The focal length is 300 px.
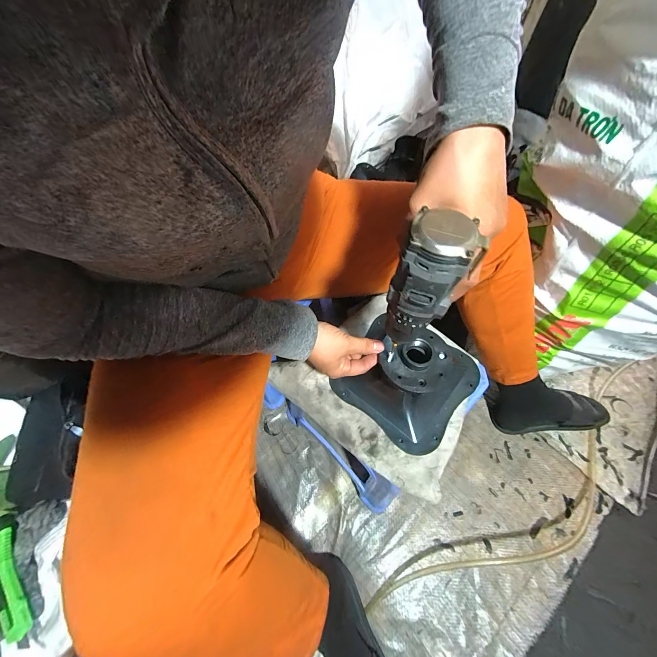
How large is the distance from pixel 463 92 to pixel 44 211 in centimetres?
27.2

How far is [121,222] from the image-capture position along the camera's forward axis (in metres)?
0.152

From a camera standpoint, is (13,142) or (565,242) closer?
(13,142)

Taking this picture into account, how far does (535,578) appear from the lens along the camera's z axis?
21.50 inches

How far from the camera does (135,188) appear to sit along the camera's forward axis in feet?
0.514

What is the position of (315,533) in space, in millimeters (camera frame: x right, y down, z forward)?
(-24, 397, 578)

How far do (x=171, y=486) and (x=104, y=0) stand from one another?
28.5 centimetres

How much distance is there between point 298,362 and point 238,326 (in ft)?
0.559

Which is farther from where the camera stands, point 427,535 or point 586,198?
point 427,535

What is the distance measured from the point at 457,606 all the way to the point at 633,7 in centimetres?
86.3

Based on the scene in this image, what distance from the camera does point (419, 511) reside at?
0.597 metres

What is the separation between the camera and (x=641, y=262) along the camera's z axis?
0.414 metres

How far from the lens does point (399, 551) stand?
0.566 metres

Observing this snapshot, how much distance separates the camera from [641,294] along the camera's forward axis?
0.455m

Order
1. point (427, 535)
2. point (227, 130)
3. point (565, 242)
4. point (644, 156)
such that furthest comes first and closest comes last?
1. point (427, 535)
2. point (565, 242)
3. point (644, 156)
4. point (227, 130)

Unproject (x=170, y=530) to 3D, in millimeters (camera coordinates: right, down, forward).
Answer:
(-121, 155, 229)

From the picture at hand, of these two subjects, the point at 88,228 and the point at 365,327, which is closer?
the point at 88,228

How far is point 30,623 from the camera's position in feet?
1.199

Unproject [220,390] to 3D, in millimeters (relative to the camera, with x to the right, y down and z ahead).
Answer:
(-115, 66, 316)

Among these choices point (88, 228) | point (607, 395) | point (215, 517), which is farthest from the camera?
point (607, 395)

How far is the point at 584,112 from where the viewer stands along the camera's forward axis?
369 millimetres

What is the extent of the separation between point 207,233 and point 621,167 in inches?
18.58

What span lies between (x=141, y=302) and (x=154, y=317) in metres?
0.018
